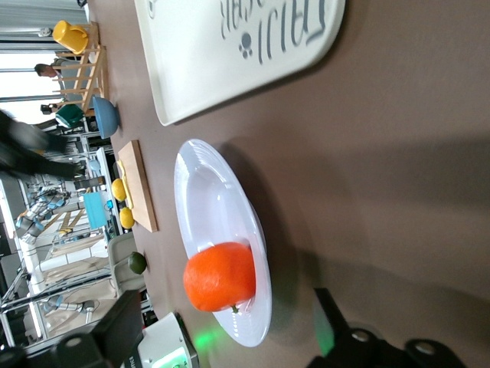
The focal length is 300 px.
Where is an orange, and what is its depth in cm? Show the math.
Position in the image: (220, 272)
Opposite edges: (219, 244), (219, 310)
Size in the image = 310 − 244 = 66 px
Real size ≈ 5.9 cm
Distance from the camera = focal length × real size ÷ size in the image = 300 × 5.9 ÷ 66 = 26.8 cm
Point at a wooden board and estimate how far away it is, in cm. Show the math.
Position in the image: (130, 155)
Opposite edges: (127, 143), (147, 229)
Size in the image = √((147 − 127)² + (229 − 143)²) = 88 px
Real size ≈ 24.3 cm
Distance from the camera = focal length × real size ÷ size in the image = 300 × 24.3 ÷ 88 = 82.8 cm
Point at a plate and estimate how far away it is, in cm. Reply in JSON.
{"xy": [215, 211], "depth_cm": 35.9}
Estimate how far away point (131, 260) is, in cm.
112.8
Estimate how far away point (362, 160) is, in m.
0.168
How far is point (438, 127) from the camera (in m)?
0.129
